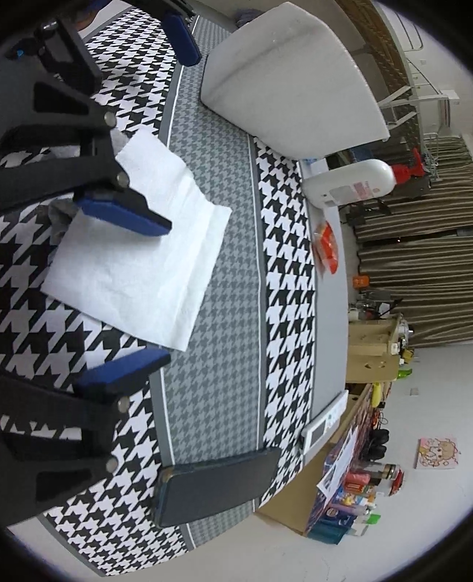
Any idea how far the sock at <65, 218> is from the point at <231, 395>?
Around 0.185m, point to point.
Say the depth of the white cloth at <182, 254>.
Approximately 0.145m.
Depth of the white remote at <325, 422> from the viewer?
0.293m from the camera.
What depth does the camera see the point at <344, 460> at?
The depth is 0.494m.
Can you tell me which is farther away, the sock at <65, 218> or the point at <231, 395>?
The point at <231, 395>.
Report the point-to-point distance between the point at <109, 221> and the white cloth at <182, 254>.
Roughly 0.063m.
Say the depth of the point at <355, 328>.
Close to 2.203m.
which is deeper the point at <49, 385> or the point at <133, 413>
I'd go with the point at <133, 413>.
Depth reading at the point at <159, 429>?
It's roughly 0.134m from the lens.
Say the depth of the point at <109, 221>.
0.086m or so.
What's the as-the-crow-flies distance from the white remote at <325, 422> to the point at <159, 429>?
The distance is about 0.290m.
